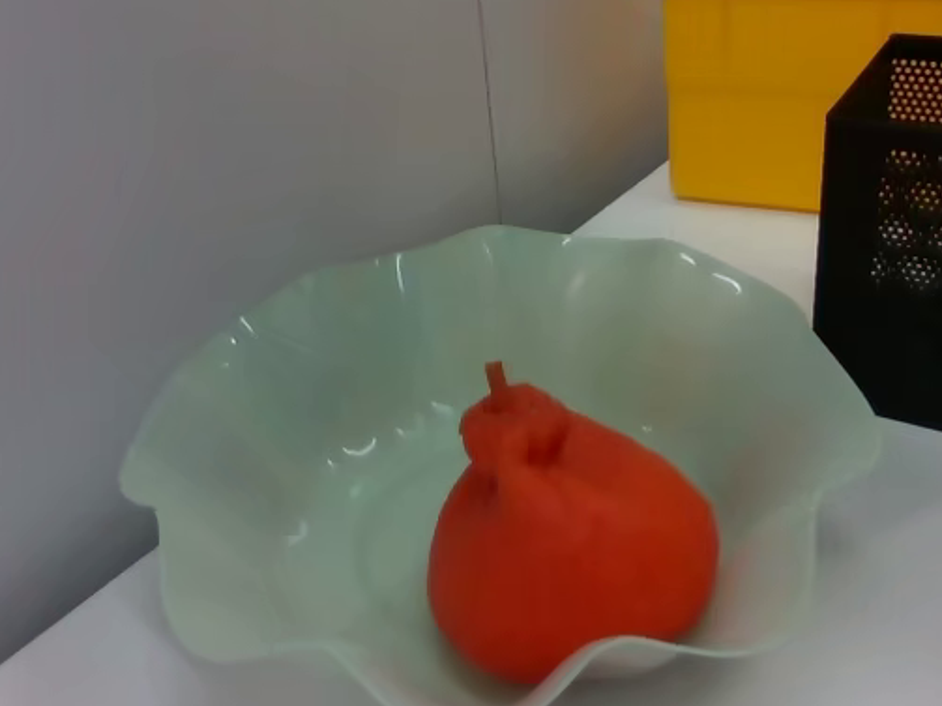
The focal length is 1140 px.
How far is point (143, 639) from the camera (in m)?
0.354
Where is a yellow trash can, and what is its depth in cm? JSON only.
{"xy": [781, 0], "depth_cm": 45.3}
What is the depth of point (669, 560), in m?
0.292
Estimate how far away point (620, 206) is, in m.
0.541
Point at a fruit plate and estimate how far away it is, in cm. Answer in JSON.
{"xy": [294, 459], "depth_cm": 38.7}
